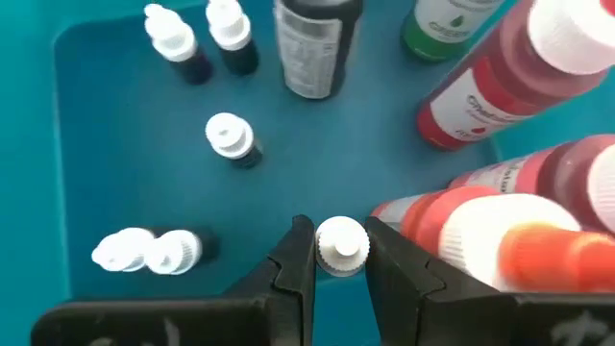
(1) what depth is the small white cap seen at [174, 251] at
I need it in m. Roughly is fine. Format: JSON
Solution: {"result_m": 0.12}
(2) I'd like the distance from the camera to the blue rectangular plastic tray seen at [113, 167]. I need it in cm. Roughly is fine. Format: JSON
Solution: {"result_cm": 16}
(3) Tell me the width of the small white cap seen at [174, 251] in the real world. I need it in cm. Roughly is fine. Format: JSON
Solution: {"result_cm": 2}
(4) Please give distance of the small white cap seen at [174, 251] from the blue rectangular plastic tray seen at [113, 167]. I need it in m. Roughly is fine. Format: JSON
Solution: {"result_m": 0.08}
